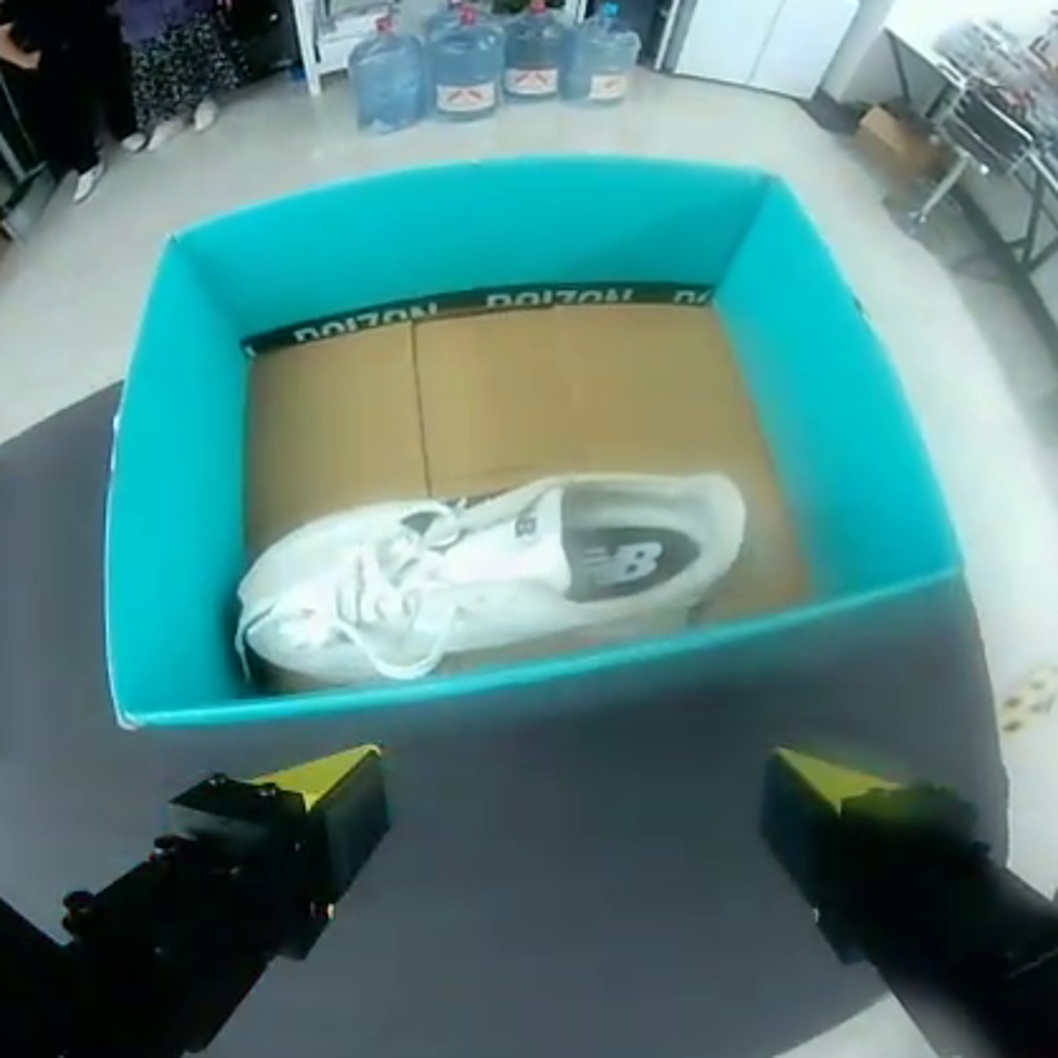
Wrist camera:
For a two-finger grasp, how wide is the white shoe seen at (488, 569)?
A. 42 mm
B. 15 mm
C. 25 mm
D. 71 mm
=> D
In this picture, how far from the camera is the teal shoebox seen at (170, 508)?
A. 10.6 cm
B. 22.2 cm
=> B
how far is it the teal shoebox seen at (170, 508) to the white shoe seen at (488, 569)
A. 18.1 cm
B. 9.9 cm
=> A
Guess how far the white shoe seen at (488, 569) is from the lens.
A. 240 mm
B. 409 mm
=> A
